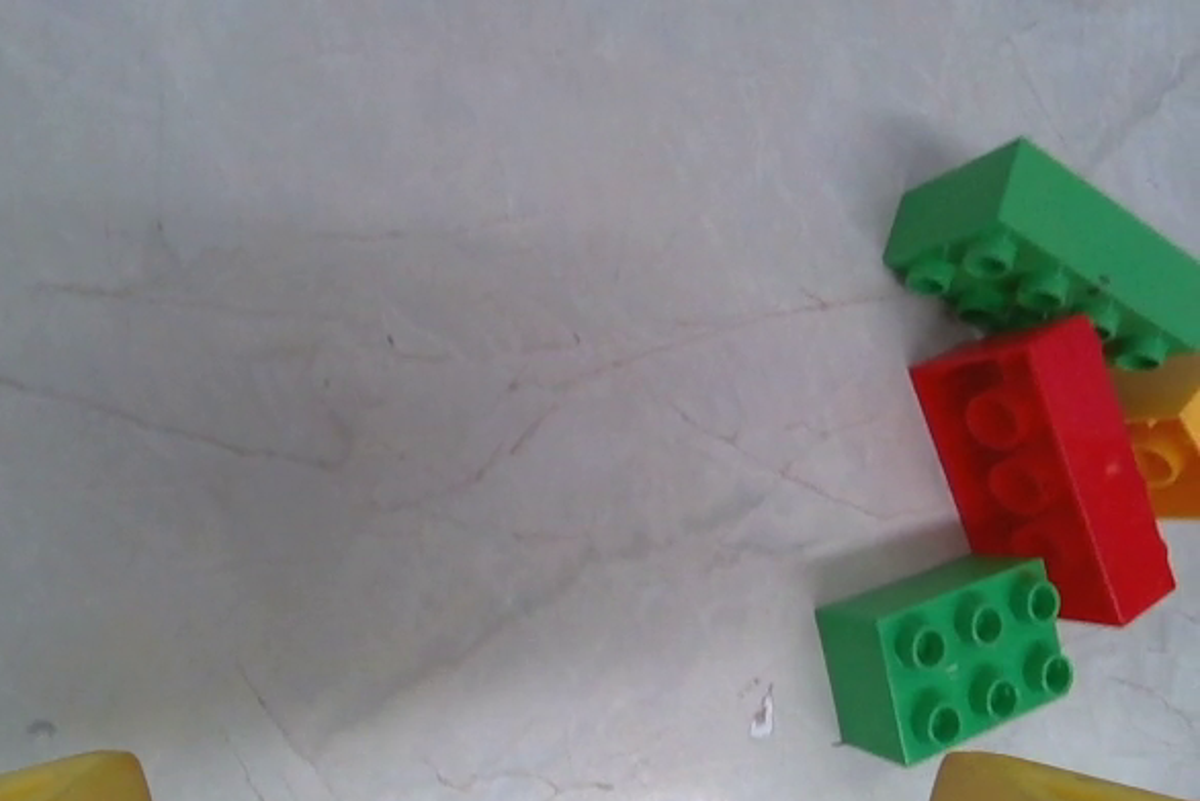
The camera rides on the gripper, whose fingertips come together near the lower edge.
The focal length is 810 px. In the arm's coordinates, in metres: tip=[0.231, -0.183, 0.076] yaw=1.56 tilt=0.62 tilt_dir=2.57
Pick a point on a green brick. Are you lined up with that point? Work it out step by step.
Green brick: at (938, 656)
Where the gripper would land, going straight down: (419, 703)
Error right in the image ~ 0.100 m
Error up in the image ~ 0.006 m
Image right, in the arm's axes = (cos(yaw), sin(yaw)) = (cos(1.56), sin(1.56)) = (0.011, 1.000)
Image up, in the arm's axes = (-sin(yaw), cos(yaw)) = (-1.000, 0.011)
Move = error right * image right + error up * image up = 0.100 * (0.011, 1.000) + 0.006 * (-1.000, 0.011) = (-0.005, 0.100) m
Target = tip + move = (0.231, -0.183) + (-0.005, 0.100) = (0.226, -0.083) m
Length of the move = sqrt((-0.005)**2 + 0.100**2) = 0.100 m
Lined up (within 0.02 m)? 0.100 >= 0.02, so no
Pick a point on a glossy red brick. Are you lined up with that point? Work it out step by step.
Glossy red brick: at (1020, 404)
Where the gripper would land, going straight down: (419, 703)
Error right in the image ~ 0.121 m
Error up in the image ~ 0.058 m
Image right, in the arm's axes = (cos(yaw), sin(yaw)) = (cos(1.56), sin(1.56)) = (0.011, 1.000)
Image up, in the arm's axes = (-sin(yaw), cos(yaw)) = (-1.000, 0.011)
Move = error right * image right + error up * image up = 0.121 * (0.011, 1.000) + 0.058 * (-1.000, 0.011) = (-0.057, 0.122) m
Target = tip + move = (0.231, -0.183) + (-0.057, 0.122) = (0.174, -0.061) m
Length of the move = sqrt((-0.057)**2 + 0.122**2) = 0.135 m
Lined up (within 0.02 m)? 0.135 >= 0.02, so no
